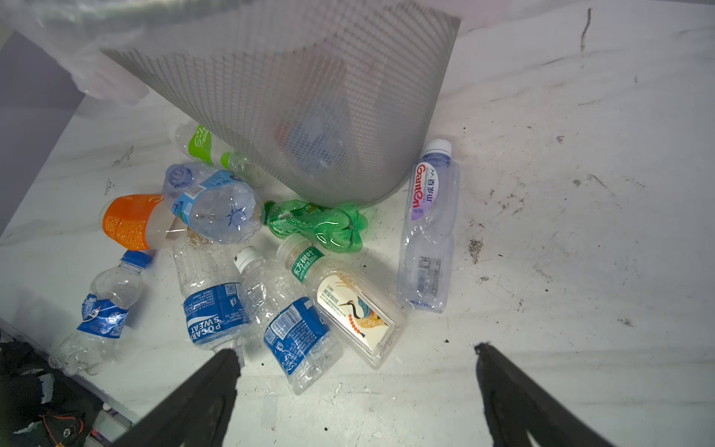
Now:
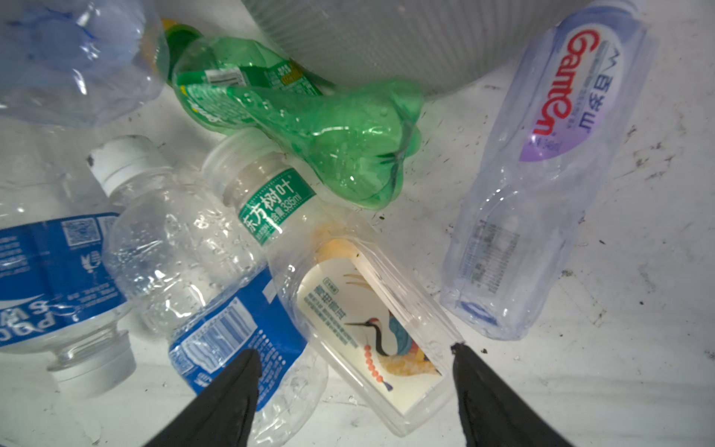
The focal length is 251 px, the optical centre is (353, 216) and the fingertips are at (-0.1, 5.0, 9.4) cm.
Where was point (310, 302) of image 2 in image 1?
[322, 298]
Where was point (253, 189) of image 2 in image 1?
[296, 256]
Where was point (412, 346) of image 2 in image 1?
[370, 312]
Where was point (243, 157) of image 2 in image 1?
[292, 245]
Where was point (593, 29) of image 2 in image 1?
[422, 164]
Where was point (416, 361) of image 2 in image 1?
[374, 319]
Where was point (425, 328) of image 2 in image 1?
[376, 302]
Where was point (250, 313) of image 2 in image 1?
[298, 311]
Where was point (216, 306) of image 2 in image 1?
[284, 309]
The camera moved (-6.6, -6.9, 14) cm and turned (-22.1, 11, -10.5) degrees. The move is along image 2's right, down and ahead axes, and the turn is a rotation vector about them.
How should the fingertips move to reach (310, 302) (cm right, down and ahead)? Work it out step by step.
Match in image 1: (322, 298)
Lens distortion: small
Without the rotation = (322, 298) rotated by (22.1, -11, 10.5) degrees = (268, 189)
Disparity in y = 189 - 302 = -113 px
Pixels from centre = 189 - 216 = -27 px
Depth = (focal length * move down - pixels from centre * move ahead) / disparity = (251 * (-6.9) - (-27) * 14) / (-113) = (-1731.9 - (-378)) / (-113) = -1353.9 / (-113) = 12.0 cm
Right of the camera: about -2.0 cm
Down from the camera: about 3.9 cm
Offset = (right, down, depth) - fingertips = (-2.0, 3.9, 12.0) - (-0.1, 5.0, 9.4) = (-1.9, -1.1, 2.6) cm
Is that point where the fingertips would close? no
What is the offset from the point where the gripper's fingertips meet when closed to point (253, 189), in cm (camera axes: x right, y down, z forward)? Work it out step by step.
Match in image 1: (296, 256)
Lens distortion: small, but non-square pixels can throw off triangulation
Estimated depth: about 12.3 cm
Right of the camera = (x - centre x) * depth / focal length = (253 - 353) * 12.3 / 251 = -4.9 cm
Down from the camera = (y - centre y) * depth / focal length = (189 - 216) * 12.3 / 251 = -1.3 cm
Offset = (right, down, depth) - fingertips = (-4.9, -1.3, 12.3) - (-0.1, 5.0, 9.4) = (-4.8, -6.3, 2.9) cm
Is that point where the fingertips would close? no
